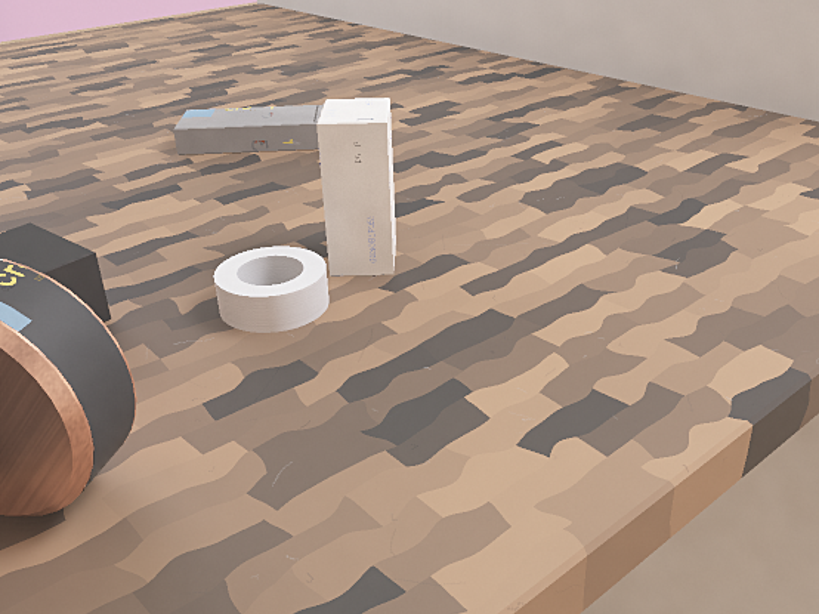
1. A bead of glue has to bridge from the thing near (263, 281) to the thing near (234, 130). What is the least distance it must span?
20.6 centimeters
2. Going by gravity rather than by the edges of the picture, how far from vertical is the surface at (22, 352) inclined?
30°
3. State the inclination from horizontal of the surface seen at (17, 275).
19°
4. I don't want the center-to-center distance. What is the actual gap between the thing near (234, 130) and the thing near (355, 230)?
16.5 centimeters
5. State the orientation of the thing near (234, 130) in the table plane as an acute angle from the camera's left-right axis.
2°
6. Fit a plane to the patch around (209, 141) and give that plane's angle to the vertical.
0°
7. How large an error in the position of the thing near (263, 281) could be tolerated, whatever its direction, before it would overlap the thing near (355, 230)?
1.1 centimeters
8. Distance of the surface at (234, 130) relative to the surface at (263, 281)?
22.3 centimeters
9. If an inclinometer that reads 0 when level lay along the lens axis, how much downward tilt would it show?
29°
